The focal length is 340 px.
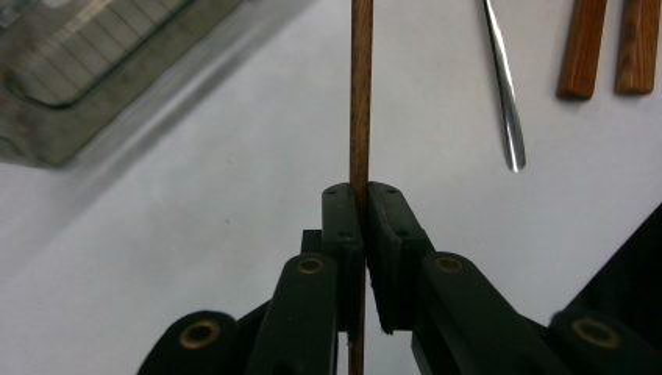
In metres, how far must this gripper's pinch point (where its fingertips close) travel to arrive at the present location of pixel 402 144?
0.083

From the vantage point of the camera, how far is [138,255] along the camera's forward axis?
169 millimetres

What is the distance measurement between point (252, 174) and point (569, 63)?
0.184 m

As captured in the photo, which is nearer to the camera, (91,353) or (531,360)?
(531,360)

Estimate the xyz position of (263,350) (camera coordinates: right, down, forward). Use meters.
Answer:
(-0.010, 0.024, 0.049)

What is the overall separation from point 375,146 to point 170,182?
109 millimetres

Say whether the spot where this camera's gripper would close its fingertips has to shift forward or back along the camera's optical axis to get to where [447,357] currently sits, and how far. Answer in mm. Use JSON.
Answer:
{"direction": "back", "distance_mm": 53}

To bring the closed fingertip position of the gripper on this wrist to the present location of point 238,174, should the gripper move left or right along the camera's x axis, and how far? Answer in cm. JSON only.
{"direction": "left", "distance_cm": 5.8}

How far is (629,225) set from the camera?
19.0 cm

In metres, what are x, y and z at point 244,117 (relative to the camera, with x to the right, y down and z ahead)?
(-0.046, -0.037, 0.179)

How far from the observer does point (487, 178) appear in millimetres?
186

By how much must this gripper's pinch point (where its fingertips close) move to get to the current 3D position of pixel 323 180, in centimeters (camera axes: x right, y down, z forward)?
(-1.3, -1.1, 6.6)

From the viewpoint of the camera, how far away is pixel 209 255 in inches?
6.77

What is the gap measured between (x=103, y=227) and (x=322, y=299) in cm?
15.7

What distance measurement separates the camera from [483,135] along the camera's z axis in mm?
188

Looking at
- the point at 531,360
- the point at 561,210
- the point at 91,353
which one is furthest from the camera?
the point at 561,210

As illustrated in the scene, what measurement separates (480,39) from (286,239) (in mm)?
156

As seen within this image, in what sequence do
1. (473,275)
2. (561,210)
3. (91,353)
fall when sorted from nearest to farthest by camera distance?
1. (473,275)
2. (91,353)
3. (561,210)

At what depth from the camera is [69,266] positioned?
0.546 feet

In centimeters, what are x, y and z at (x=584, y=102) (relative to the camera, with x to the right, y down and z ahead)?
(14.7, -4.9, 19.4)

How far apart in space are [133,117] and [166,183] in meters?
0.039

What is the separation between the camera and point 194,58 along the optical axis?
0.180m

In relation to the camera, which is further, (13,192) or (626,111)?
(626,111)

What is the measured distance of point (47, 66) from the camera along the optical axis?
4.71 inches

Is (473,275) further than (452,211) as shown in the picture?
No

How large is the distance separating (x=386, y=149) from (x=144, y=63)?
0.412 feet

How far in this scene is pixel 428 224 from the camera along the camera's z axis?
182 mm
